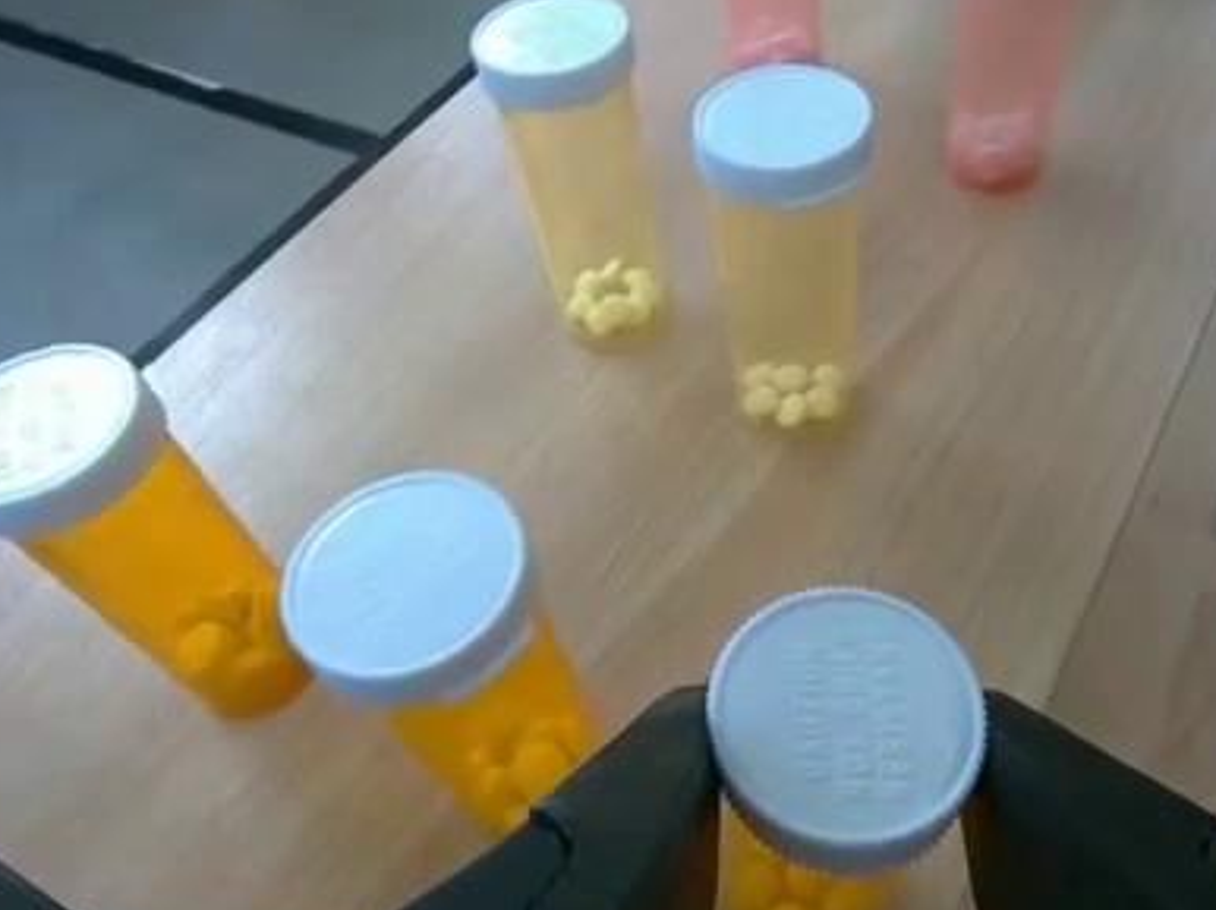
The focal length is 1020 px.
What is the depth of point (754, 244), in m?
0.155
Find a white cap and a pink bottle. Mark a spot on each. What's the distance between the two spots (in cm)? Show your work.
White cap: at (842, 684), depth ≈ 9.6 cm
Pink bottle: at (1012, 51), depth ≈ 20.4 cm
Difference in the image plane ≈ 12.2 cm
Depth difference = 20.4 - 9.6 = 10.8 cm
Distance = √(difference in the image plane² + depth difference²) = √(12.2² + 10.8²) = 16.3 cm
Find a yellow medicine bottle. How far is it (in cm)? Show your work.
Position in the image: (411, 590)
Edges: (381, 710), (531, 561)
Span in pixels = √((531 - 381)² + (710 - 561)²) = 211 px
Physical span ≈ 2.1 cm
Distance = focal length × physical span / span in pixels = 1020 × 2.1 / 211 = 10.2 cm
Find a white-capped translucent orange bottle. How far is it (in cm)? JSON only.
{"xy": [549, 45], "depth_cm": 16.1}
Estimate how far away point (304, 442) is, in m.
0.197
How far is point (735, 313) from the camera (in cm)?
17.3
